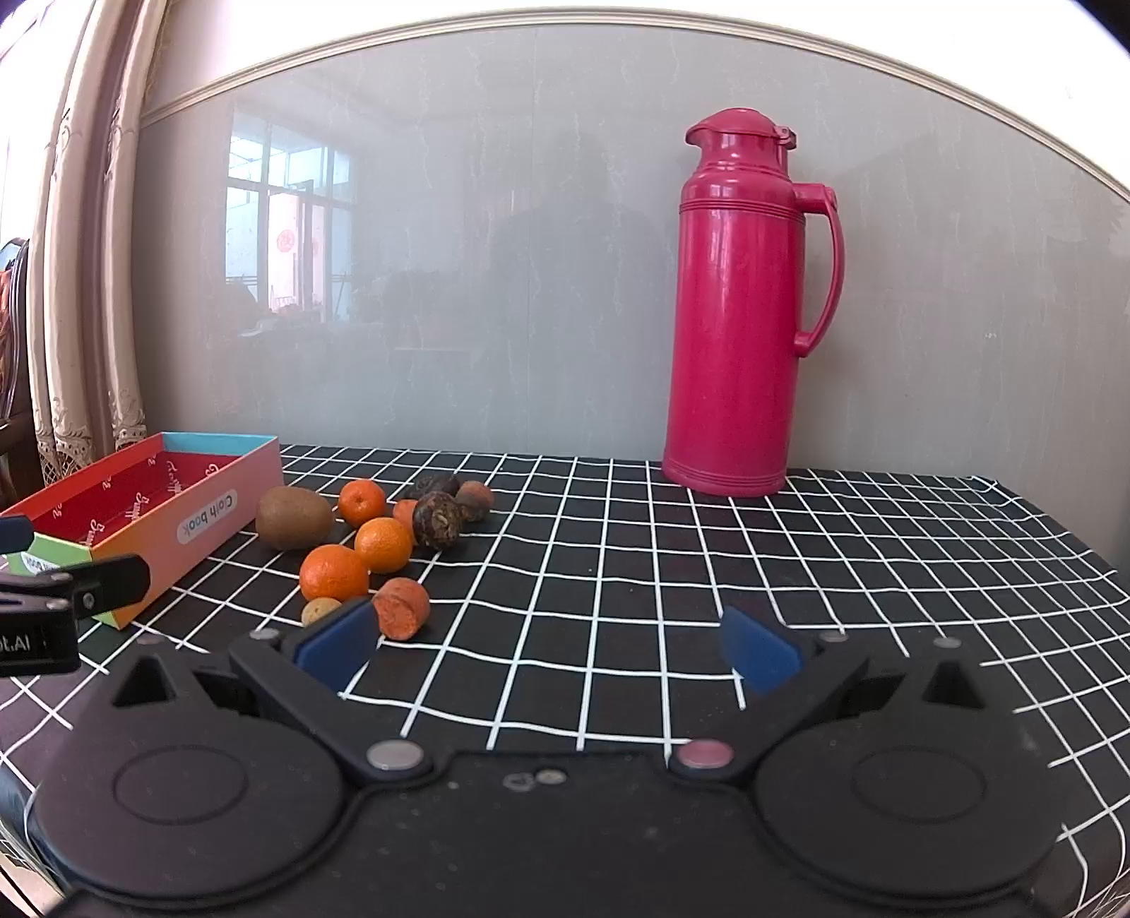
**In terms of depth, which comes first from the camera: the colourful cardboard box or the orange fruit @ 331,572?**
the orange fruit

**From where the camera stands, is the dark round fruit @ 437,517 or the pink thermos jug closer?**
the dark round fruit

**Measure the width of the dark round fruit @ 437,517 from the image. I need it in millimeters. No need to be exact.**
around 35 mm

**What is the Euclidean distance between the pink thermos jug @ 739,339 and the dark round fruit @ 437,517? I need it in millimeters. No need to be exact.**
around 305 mm

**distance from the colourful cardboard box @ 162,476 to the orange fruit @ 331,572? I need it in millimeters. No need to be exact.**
around 334 mm

